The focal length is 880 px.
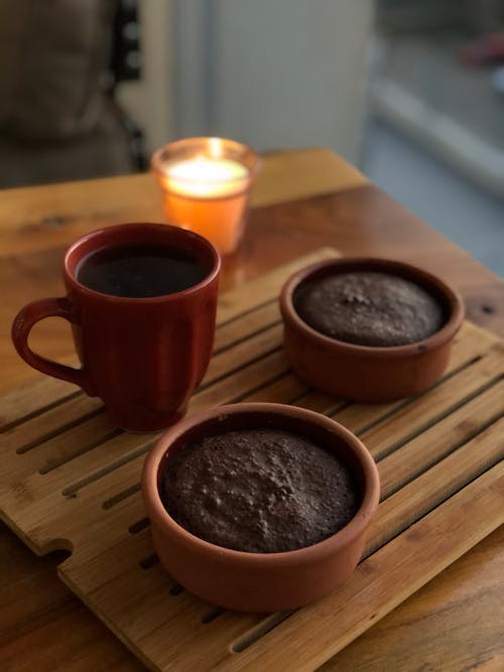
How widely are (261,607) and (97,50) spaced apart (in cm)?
137

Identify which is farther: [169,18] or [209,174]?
[169,18]

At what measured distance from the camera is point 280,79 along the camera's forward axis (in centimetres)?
210

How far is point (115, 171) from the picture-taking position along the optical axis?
1778 millimetres

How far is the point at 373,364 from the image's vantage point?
71cm

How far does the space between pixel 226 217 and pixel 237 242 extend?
0.13 feet

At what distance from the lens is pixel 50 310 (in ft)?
2.06

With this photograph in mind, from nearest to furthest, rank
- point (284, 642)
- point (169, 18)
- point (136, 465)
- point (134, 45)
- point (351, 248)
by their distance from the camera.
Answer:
point (284, 642) < point (136, 465) < point (351, 248) < point (134, 45) < point (169, 18)

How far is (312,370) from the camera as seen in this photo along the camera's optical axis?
28.8 inches

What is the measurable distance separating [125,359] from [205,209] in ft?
1.14

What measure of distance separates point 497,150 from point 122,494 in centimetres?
202

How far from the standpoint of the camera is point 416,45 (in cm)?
261

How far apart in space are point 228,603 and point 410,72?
2342 mm

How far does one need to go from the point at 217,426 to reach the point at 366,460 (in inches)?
4.2

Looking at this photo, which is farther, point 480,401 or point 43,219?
point 43,219

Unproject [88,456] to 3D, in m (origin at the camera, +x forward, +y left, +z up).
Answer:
(0.66, 0.12, -0.09)

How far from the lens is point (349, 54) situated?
1964 mm

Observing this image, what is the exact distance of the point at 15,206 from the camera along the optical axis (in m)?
1.03

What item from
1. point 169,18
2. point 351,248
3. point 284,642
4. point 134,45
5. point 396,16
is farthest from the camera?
point 396,16

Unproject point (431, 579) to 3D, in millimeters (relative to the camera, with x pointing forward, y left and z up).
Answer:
(590, -120, -163)

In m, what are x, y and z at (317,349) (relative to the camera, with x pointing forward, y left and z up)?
(0.72, -0.05, -0.01)

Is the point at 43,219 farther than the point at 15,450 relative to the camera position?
Yes

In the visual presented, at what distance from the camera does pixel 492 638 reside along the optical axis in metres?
0.55
